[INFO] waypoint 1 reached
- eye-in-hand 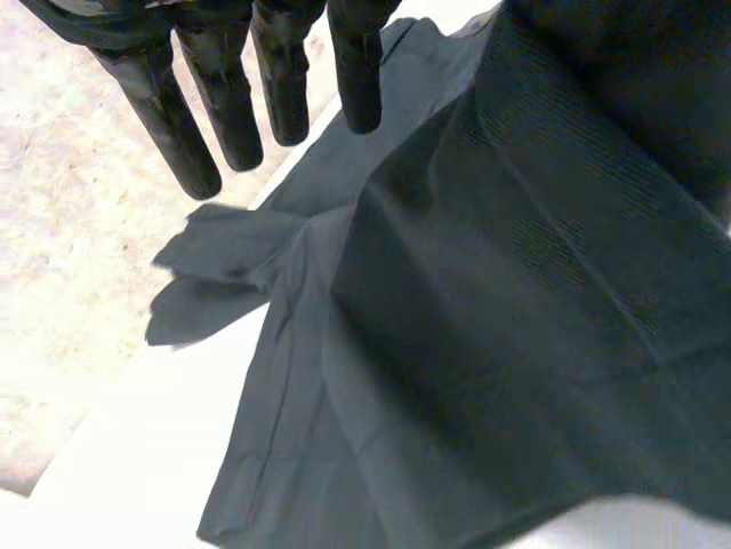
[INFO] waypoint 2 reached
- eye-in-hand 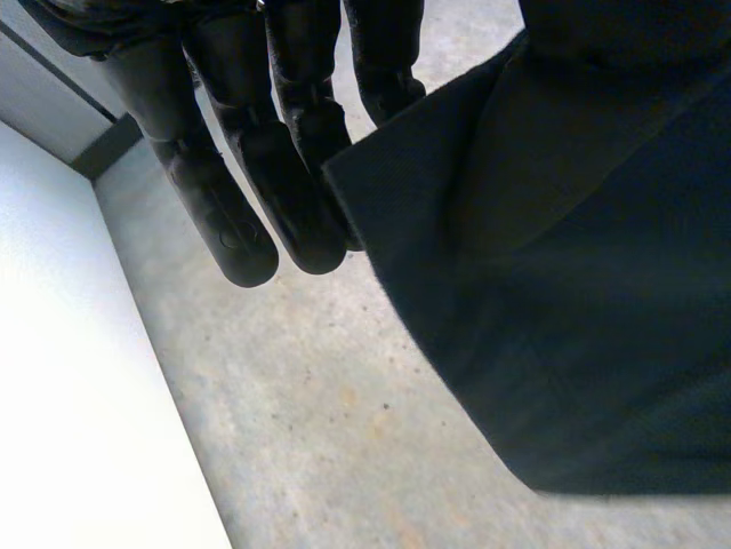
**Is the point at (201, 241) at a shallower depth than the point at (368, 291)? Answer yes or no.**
No.

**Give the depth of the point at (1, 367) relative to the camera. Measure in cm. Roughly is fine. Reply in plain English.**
Looks like 52 centimeters.

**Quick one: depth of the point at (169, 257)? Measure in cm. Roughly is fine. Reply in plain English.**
95 centimeters or so.

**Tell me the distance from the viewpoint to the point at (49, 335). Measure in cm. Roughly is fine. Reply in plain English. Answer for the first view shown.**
The point at (49, 335) sits about 60 centimeters away.

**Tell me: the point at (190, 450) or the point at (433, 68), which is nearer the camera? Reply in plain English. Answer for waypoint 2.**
Going with the point at (190, 450).

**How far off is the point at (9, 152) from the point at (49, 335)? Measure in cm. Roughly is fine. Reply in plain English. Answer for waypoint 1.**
They're about 24 centimeters apart.

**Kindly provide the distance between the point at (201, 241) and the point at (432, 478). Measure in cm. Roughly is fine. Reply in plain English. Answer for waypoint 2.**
It's about 66 centimeters.

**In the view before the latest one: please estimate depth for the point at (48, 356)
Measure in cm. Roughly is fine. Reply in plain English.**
Its depth is about 61 centimeters.

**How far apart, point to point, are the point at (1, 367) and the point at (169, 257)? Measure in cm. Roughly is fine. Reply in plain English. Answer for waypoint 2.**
Looks like 46 centimeters.

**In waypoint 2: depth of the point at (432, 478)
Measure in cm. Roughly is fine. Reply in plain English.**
Its depth is about 57 centimeters.

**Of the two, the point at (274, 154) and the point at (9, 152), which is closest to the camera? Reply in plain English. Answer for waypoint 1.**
The point at (9, 152) is closest.

